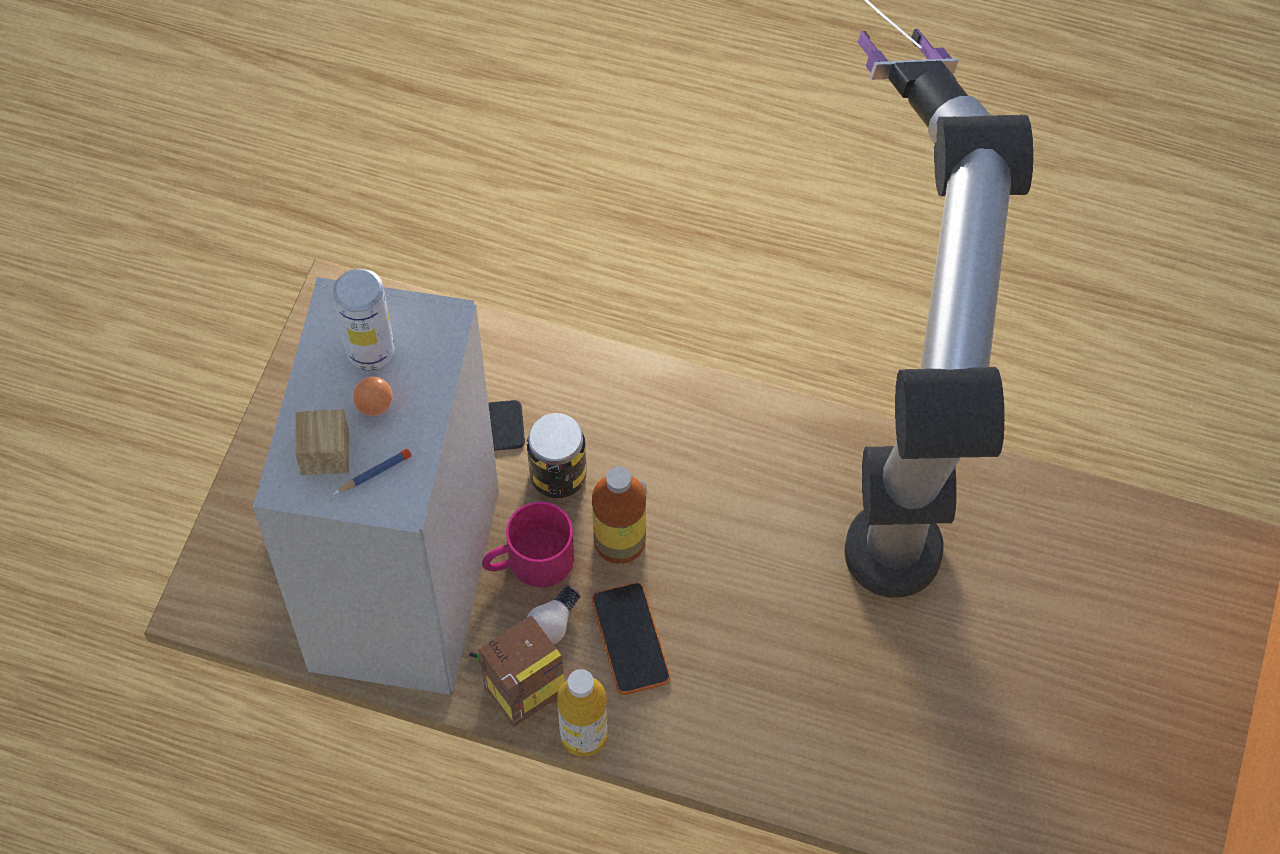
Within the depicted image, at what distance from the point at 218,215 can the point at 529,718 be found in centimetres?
159.4

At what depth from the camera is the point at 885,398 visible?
12.934ft

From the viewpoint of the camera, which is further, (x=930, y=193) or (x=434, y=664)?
(x=930, y=193)

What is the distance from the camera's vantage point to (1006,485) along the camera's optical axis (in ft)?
9.822

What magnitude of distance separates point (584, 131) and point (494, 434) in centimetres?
130.6

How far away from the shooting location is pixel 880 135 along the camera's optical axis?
4198mm

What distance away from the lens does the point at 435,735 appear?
3.657 metres

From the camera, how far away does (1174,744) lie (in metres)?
2.827

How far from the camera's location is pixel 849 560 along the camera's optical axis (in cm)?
291.4

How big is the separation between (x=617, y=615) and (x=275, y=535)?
0.544 m

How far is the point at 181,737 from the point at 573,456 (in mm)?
1090

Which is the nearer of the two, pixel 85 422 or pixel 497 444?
pixel 497 444

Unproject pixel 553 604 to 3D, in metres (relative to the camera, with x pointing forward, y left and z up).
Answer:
(2.869, 0.107, -0.220)

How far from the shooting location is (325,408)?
251.7cm

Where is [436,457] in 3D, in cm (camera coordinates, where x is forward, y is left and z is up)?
(248.9, 21.9, -3.3)

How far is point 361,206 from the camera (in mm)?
4126

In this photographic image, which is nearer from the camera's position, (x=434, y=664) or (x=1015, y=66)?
(x=434, y=664)

